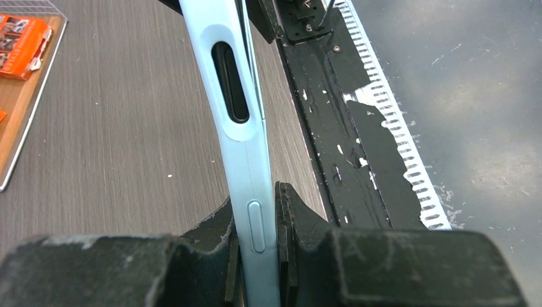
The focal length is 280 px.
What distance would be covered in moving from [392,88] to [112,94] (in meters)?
0.417

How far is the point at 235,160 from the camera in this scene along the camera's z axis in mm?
77

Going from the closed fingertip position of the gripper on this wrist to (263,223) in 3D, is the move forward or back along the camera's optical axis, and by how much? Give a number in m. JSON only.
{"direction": "back", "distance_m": 0.066}

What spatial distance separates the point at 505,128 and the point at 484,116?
0.029 m

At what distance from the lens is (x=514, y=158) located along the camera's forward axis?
0.347m

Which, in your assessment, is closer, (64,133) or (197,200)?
(197,200)

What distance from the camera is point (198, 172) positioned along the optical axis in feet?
1.232

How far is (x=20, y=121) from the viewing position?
0.405 metres

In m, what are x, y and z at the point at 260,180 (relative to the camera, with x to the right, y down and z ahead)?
(-0.003, 0.008, 0.080)

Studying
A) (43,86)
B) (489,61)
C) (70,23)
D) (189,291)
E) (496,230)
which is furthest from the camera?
(70,23)

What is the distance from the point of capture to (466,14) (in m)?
0.418

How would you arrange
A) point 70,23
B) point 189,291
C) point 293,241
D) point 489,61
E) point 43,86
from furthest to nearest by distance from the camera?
point 70,23 → point 43,86 → point 489,61 → point 293,241 → point 189,291

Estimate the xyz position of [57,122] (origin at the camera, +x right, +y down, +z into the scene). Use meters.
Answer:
(-0.324, -0.048, 0.415)

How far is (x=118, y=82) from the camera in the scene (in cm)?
42.9

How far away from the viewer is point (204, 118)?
15.73 inches

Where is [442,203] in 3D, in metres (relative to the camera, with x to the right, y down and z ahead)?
(0.211, 0.060, 0.337)

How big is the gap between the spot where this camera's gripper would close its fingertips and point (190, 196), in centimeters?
24.3

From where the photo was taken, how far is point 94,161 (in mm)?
391

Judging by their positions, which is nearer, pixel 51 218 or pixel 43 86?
pixel 51 218

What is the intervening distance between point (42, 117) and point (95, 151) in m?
0.113

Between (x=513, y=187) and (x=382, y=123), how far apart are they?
17.3 centimetres

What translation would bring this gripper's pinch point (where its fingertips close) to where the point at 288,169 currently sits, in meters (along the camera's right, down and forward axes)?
(0.027, 0.002, 0.219)

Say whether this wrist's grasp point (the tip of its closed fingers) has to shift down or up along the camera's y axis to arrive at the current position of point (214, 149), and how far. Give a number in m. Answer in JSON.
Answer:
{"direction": "up", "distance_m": 0.025}

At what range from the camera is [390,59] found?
15.90 inches

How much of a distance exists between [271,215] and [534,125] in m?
0.446

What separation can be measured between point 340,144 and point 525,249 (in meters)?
0.242

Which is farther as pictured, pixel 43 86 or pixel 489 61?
pixel 43 86
